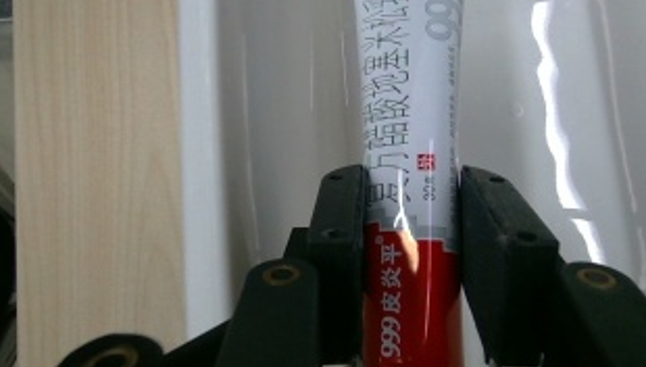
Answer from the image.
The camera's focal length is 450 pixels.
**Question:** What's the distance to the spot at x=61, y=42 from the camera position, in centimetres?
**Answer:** 23.9

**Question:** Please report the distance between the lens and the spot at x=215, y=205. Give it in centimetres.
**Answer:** 21.5

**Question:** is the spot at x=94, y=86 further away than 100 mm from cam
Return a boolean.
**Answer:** true

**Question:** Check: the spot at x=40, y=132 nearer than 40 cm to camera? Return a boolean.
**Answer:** true

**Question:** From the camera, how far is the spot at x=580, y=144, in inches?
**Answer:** 7.5

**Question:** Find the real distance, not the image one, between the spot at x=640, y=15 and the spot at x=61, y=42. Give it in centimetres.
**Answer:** 28.0

